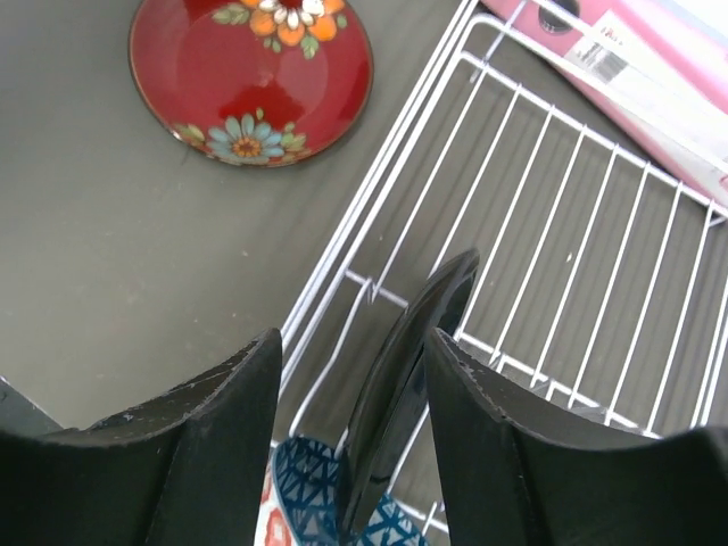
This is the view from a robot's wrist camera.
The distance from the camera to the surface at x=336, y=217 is 30cm.
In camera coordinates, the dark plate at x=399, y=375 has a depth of 18cm.
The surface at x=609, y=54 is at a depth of 33cm.
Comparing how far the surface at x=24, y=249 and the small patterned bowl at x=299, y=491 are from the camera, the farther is the surface at x=24, y=249.
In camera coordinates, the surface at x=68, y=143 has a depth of 28cm.
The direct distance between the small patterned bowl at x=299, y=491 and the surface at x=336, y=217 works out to 17cm.
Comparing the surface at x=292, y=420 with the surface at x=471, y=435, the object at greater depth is the surface at x=292, y=420.
